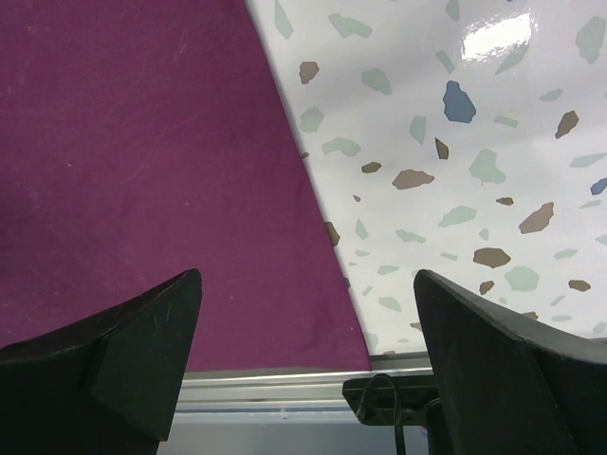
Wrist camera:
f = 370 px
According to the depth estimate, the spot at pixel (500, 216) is 8.1 inches from the camera.
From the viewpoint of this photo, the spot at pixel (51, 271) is 11.9 inches away.
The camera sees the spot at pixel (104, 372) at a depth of 3.1 inches.
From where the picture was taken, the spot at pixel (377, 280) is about 10.0 inches away.
